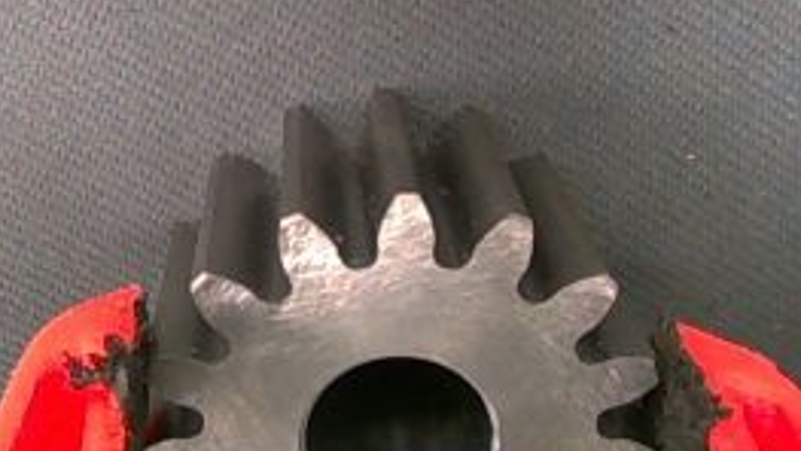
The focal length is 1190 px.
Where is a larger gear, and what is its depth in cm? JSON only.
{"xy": [391, 385], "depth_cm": 10.1}
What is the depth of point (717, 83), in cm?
11.4
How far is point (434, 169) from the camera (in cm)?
10.7
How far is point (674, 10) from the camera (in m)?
0.112
